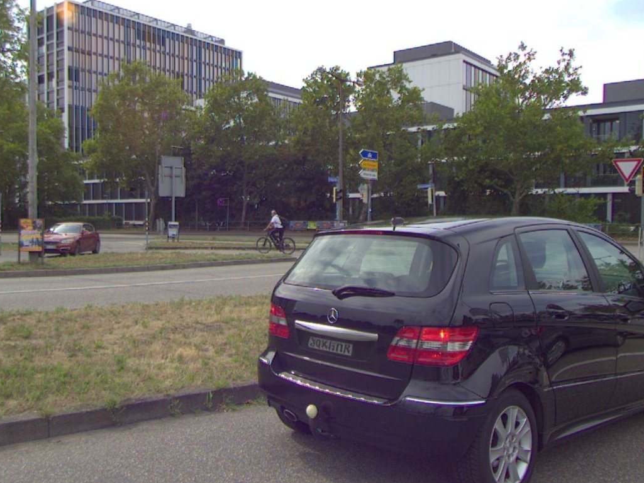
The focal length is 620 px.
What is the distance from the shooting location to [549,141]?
4185 cm

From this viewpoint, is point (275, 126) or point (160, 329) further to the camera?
point (275, 126)

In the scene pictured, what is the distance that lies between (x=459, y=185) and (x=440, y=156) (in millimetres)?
3503

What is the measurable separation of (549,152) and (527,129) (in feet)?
7.20

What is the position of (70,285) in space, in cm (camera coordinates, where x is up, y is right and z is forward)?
(-81, -487, 1154)

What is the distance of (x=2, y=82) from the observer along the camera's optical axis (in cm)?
4077

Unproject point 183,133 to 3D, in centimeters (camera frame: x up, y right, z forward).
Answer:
(962, -1278, 5576)

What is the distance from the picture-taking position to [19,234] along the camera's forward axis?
52.8 ft

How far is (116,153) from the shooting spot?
62.8 metres

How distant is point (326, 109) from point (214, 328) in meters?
43.6

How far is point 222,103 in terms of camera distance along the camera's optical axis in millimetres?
52963

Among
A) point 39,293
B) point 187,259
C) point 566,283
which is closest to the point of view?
point 566,283

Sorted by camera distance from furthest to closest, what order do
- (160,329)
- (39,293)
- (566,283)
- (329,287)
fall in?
(39,293) > (160,329) > (566,283) > (329,287)

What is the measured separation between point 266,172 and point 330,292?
57819 millimetres

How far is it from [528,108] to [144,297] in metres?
37.5

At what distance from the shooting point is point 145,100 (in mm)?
64599

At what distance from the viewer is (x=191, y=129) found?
6105cm

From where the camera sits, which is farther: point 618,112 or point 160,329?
point 618,112

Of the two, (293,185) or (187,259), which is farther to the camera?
(293,185)

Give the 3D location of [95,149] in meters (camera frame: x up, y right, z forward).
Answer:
(9.08, -23.36, 61.47)

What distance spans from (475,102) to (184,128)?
86.3 feet

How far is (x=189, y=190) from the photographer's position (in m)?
59.6

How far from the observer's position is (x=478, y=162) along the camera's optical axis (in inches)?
1860
